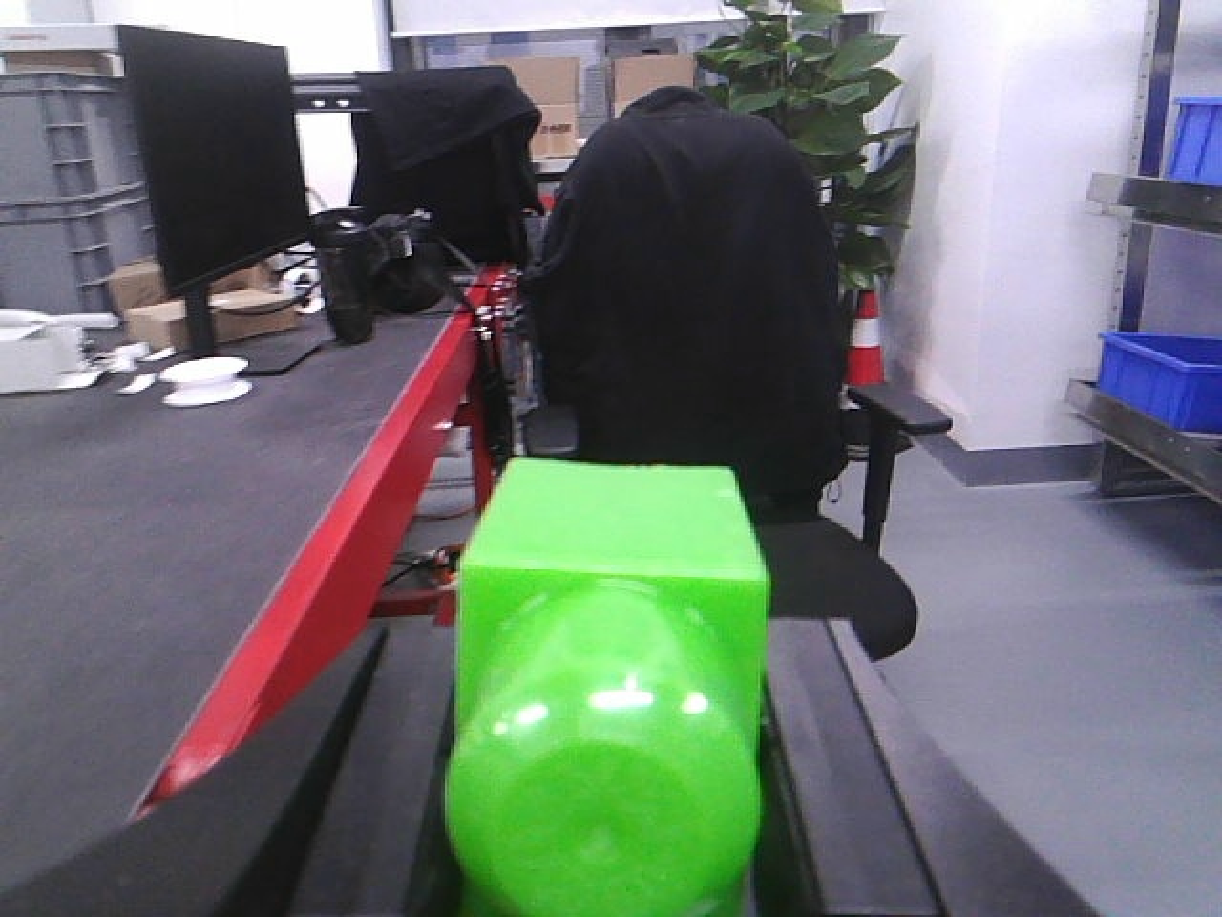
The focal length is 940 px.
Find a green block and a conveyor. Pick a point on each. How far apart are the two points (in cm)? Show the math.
Green block: pixel (611, 575), depth ≈ 9.3 cm
Conveyor: pixel (153, 554), depth ≈ 83.6 cm
Difference in the image plane ≈ 40.0 cm
Depth difference = 83.6 - 9.3 = 74.3 cm
Straight-line distance = √(difference in the image plane² + depth difference²) = √(40.0² + 74.3²) = 84.4 cm
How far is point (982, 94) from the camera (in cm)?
248.5
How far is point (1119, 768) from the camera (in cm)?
164.7
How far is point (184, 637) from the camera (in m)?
0.70
